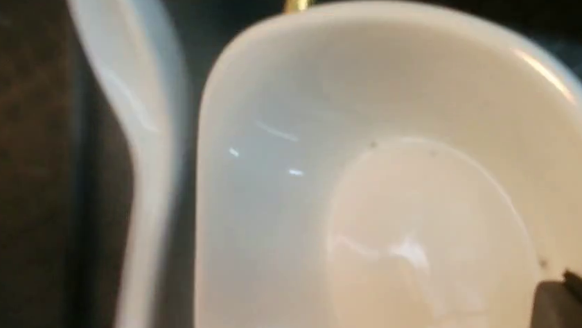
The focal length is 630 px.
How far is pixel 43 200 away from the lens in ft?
0.871

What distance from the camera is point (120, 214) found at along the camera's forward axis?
0.257 meters

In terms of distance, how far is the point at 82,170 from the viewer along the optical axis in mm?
262

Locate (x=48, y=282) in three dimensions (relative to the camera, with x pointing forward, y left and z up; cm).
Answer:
(26.3, 9.6, -4.7)

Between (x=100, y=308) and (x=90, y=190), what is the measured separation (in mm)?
47

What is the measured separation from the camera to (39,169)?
0.874 feet

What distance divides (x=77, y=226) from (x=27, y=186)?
0.027 m

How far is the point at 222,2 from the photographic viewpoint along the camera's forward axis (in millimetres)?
251

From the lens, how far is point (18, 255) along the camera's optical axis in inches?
10.51

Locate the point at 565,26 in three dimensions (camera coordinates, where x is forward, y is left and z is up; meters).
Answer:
(0.221, -0.100, 0.050)

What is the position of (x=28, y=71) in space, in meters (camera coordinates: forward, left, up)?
(0.269, 0.106, 0.037)

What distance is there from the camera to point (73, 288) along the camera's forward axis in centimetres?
26.1

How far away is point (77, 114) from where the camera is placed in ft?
0.865

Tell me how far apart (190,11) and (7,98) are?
84mm

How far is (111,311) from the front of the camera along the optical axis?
10.08 inches

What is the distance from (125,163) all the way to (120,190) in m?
0.011

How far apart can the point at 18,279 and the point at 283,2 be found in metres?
0.153
